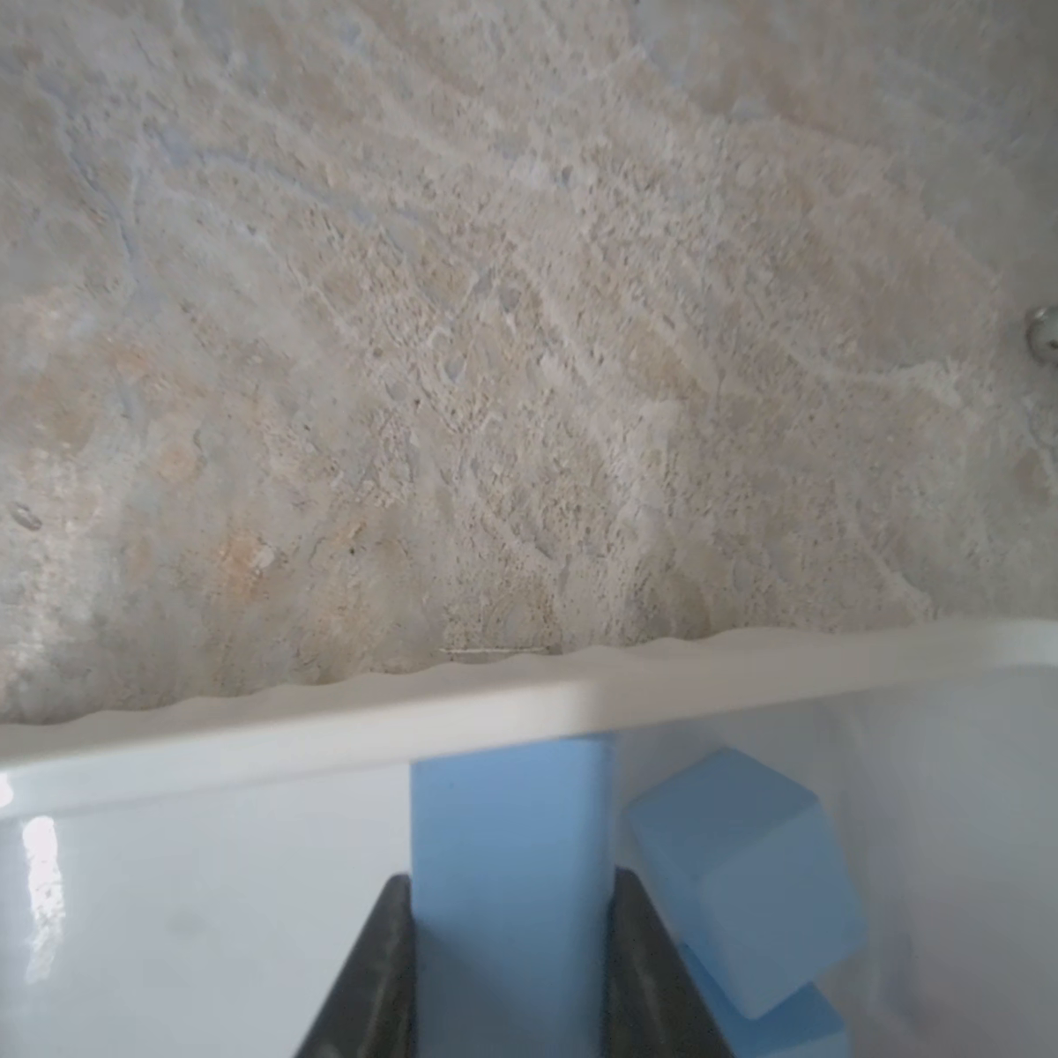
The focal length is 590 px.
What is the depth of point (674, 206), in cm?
14.3
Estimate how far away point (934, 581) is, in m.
0.16
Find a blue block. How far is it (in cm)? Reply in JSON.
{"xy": [516, 953], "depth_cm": 7.5}
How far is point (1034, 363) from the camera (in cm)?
16.6
